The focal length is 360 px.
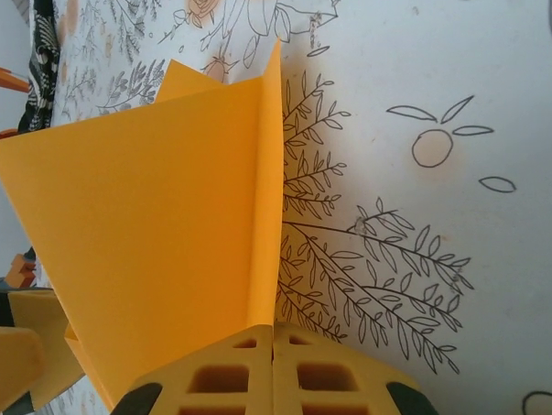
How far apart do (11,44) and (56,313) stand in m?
0.512

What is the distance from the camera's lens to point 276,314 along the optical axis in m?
0.114

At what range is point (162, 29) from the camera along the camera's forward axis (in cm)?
16.9

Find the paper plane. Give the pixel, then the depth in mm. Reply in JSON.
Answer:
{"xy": [151, 221], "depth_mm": 98}

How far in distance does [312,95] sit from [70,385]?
17.7 cm

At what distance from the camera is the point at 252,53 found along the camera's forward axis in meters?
0.119

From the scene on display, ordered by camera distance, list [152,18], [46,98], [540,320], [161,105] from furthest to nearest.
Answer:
[46,98], [152,18], [161,105], [540,320]

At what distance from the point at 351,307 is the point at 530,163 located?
0.167 feet

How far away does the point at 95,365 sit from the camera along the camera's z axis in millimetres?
104

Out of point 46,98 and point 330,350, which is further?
point 46,98

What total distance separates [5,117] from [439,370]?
0.621 meters

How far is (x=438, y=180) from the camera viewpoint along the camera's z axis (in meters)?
0.074

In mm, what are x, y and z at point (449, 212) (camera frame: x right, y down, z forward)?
(35, 1, 73)

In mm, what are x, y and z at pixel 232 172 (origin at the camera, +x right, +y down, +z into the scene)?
(-12, -10, 102)

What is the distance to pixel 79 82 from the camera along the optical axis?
28.5cm

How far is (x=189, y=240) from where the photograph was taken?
0.101m

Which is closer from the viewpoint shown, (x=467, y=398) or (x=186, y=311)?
(x=467, y=398)

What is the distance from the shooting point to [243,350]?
0.076m
